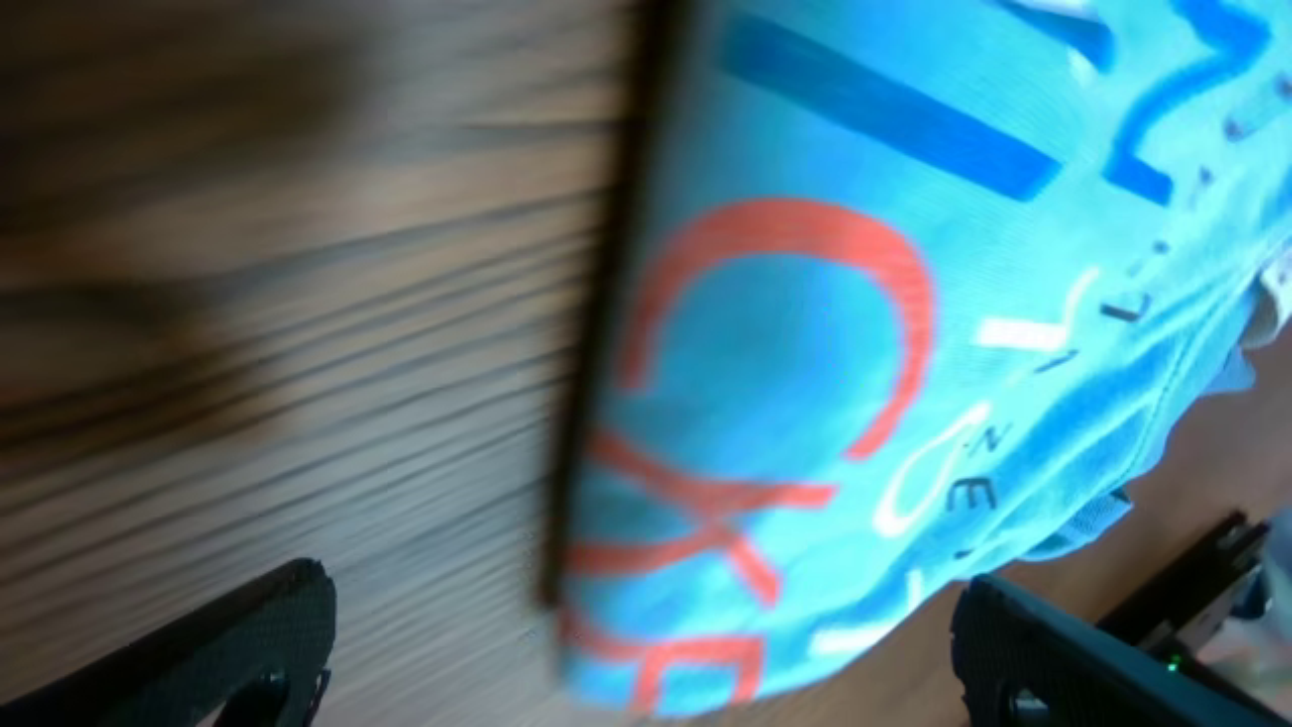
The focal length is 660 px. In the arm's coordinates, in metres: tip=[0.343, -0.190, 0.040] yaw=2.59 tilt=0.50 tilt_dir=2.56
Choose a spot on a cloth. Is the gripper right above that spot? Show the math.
Cloth: at (965, 204)
Going straight down, the gripper lands at: (528, 434)
Offset right in the picture ≈ 0.061 m
Offset up in the picture ≈ 0.049 m
Picture right, in the arm's axes = (cos(yaw), sin(yaw)) = (cos(2.59), sin(2.59)) = (-0.852, 0.524)
Picture up, in the arm's axes = (-sin(yaw), cos(yaw)) = (-0.524, -0.852)
Move = offset right * picture right + offset up * picture up = 0.061 * (-0.852, 0.524) + 0.049 * (-0.524, -0.852) = (-0.078, -0.010) m
Target = tip + move = (0.343, -0.190) + (-0.078, -0.010) = (0.265, -0.200) m
Length of the move = sqrt((-0.078)^2 + (-0.010)^2) = 0.079 m
Lined up (within 0.02 m)? 0.079 >= 0.02, so no
